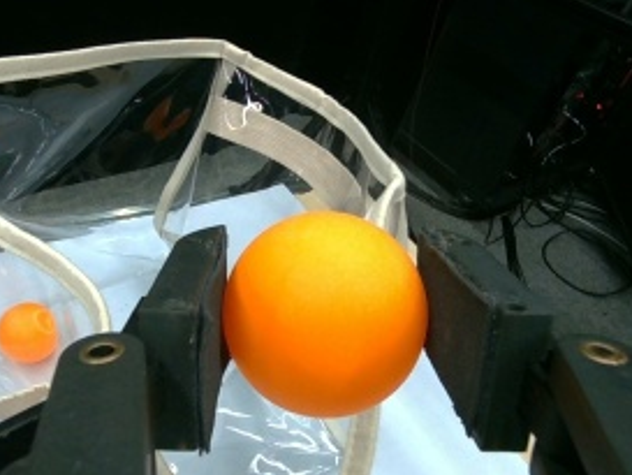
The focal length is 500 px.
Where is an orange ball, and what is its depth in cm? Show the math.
Pixel: (24, 325)
Edges: (26, 302), (26, 362)
Span in the image = 362 − 302 = 60 px
Real span ≈ 3.9 cm
Distance from the camera = focal length × real span ÷ span in the image = 500 × 3.9 ÷ 60 = 32.5 cm
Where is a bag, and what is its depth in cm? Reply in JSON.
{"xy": [5, 179], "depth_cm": 27.9}
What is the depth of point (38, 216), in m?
0.33
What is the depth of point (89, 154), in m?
0.30
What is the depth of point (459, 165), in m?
1.57
